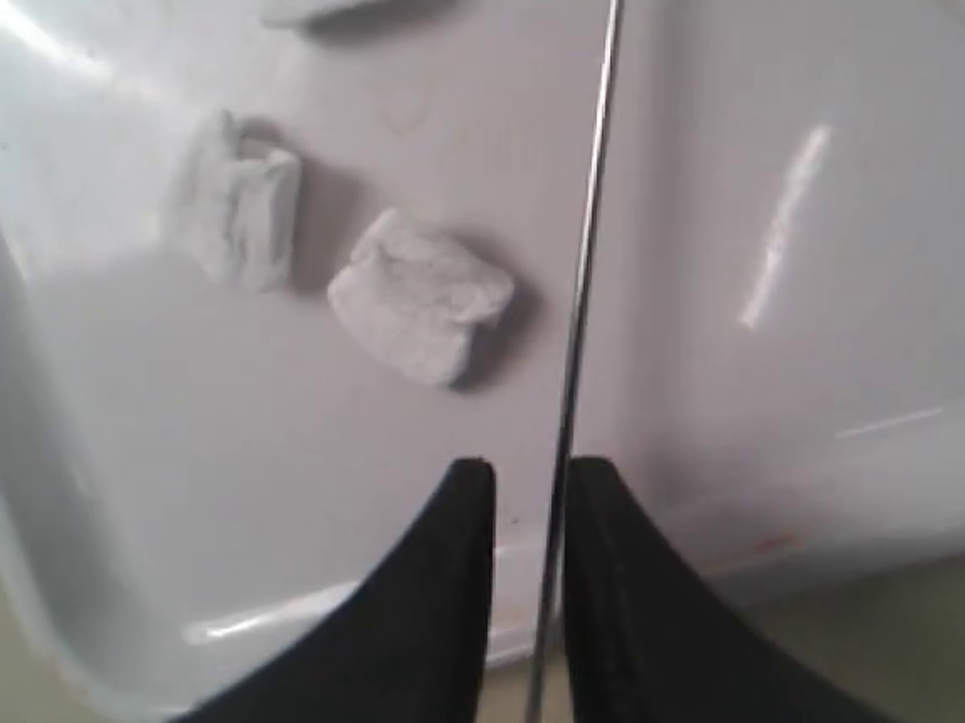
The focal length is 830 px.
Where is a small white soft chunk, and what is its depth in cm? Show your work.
Location: (412, 295)
Endpoints: (351, 257), (472, 336)
Span in the image = √((472 - 351)² + (336 - 257)²) = 145 px
Physical span ≈ 2.4 cm
Distance = focal length × physical span / span in the image = 830 × 2.4 / 145 = 13.7 cm
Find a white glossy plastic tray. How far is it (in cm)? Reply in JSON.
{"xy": [831, 387], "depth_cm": 13.5}
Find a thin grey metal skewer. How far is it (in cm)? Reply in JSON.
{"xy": [599, 168], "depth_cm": 13.8}
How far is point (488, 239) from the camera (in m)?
0.142
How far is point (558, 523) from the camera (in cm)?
14.0
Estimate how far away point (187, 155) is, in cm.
14.7
